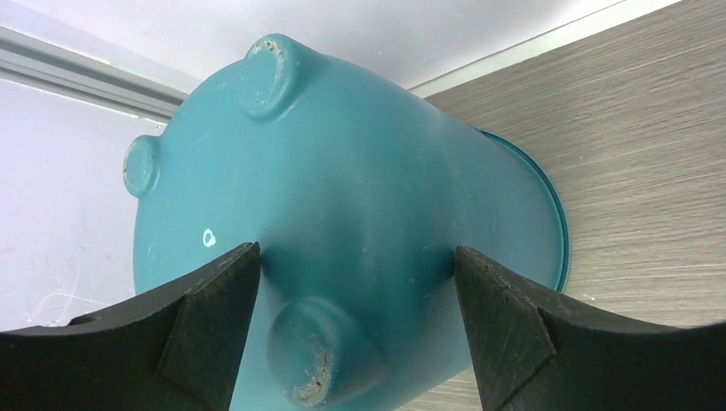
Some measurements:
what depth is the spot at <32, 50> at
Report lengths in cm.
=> It's roughly 30.0cm from the lens.
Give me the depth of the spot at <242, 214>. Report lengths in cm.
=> The depth is 15.4cm.
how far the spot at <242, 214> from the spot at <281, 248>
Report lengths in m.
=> approx 0.026m
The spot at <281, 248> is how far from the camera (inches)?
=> Close to 5.6in.
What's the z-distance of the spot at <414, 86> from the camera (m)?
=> Close to 0.427m.
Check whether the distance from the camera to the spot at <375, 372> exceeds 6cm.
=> Yes
